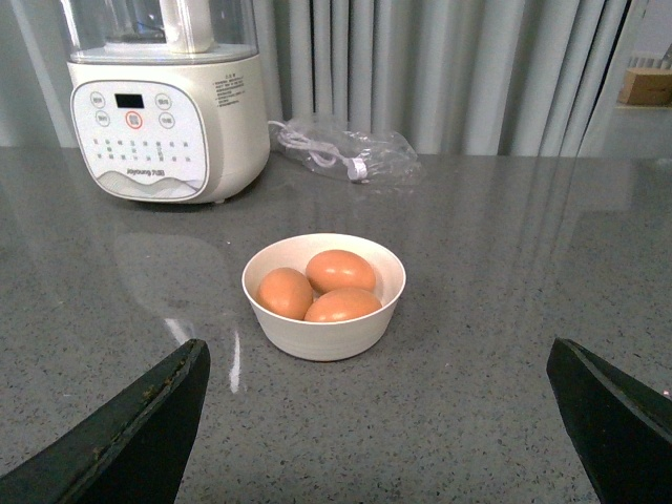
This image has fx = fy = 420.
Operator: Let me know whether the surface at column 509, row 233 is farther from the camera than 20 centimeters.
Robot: Yes.
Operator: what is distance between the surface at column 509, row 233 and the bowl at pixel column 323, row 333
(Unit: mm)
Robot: Approximately 293 millimeters.
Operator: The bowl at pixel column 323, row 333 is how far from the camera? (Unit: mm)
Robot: Approximately 268 millimeters.
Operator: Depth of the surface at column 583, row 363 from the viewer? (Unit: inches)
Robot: Approximately 3.5 inches.
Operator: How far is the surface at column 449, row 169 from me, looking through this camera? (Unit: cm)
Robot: Approximately 65.6 centimeters.
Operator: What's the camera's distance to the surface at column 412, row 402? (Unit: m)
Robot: Approximately 0.265 meters.
